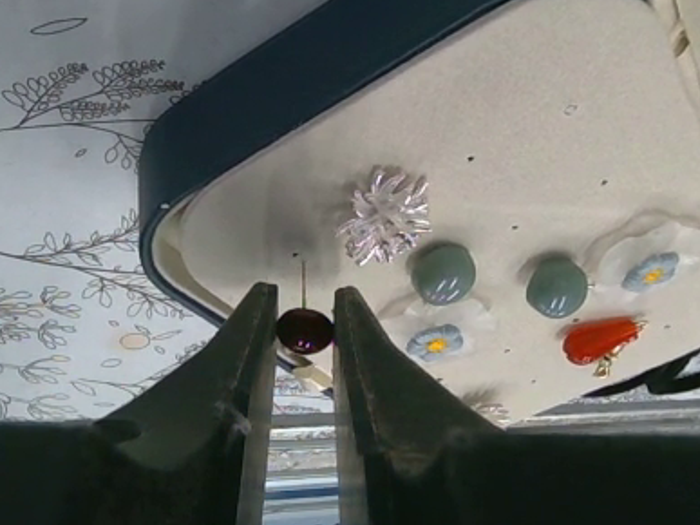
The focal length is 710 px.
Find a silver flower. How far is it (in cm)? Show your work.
Location: (391, 209)
Edge pixels: (351, 218), (426, 214)
Span in pixels = sqrt((426 - 351)**2 + (218 - 214)**2) = 75 px
Real span ~ 1.5 cm
Distance from the camera = focal length * real span / span in pixels = 710 * 1.5 / 75 = 14.2 cm
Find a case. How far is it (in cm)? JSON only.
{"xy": [565, 105], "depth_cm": 13.0}
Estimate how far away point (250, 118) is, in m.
0.13
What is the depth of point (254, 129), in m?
0.13
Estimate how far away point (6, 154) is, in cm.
15.8
